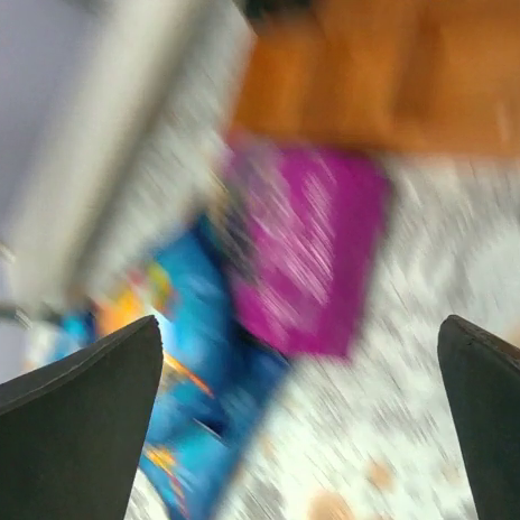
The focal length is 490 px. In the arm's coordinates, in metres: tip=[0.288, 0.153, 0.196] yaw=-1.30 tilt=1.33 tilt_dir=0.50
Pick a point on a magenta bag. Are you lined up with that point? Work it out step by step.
Magenta bag: pixel (308, 245)
Going straight down, the gripper lands at: (509, 381)
Error right in the picture ~ -0.085 m
Error up in the picture ~ 0.085 m
Picture right, in the arm's axes = (cos(yaw), sin(yaw)) = (cos(-1.30), sin(-1.30)) = (0.267, -0.964)
Picture up, in the arm's axes = (-sin(yaw), cos(yaw)) = (0.964, 0.267)
Move = error right * picture right + error up * picture up = -0.085 * (0.267, -0.964) + 0.085 * (0.964, 0.267) = (0.059, 0.105) m
Goal = tip + move = (0.288, 0.153) + (0.059, 0.105) = (0.347, 0.258) m
Length of the move = sqrt(0.059**2 + 0.105**2) = 0.120 m
Lined up (within 0.02 m)? 0.120 >= 0.02, so no
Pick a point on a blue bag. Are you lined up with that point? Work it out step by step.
Blue bag: pixel (198, 331)
Going straight down, the gripper lands at: (509, 381)
Error right in the picture ~ -0.183 m
Error up in the picture ~ 0.046 m
Picture right, in the arm's axes = (cos(yaw), sin(yaw)) = (cos(-1.30), sin(-1.30)) = (0.267, -0.964)
Picture up, in the arm's axes = (-sin(yaw), cos(yaw)) = (0.964, 0.267)
Move = error right * picture right + error up * picture up = -0.183 * (0.267, -0.964) + 0.046 * (0.964, 0.267) = (-0.005, 0.189) m
Goal = tip + move = (0.288, 0.153) + (-0.005, 0.189) = (0.283, 0.342) m
Length of the move = sqrt((-0.005)**2 + 0.189**2) = 0.189 m
Lined up (within 0.02 m)? 0.189 >= 0.02, so no
